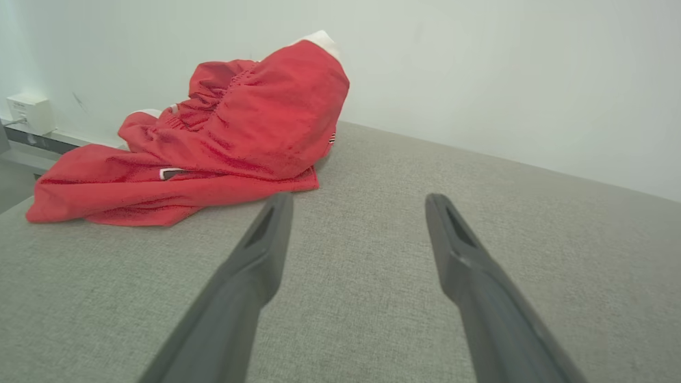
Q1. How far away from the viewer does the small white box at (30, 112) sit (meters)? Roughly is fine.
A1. 0.80 meters

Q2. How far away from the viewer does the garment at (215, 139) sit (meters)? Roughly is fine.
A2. 0.29 meters

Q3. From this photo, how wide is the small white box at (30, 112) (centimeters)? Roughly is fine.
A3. 10 centimeters

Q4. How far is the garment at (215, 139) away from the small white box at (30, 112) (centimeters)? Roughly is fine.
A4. 86 centimeters

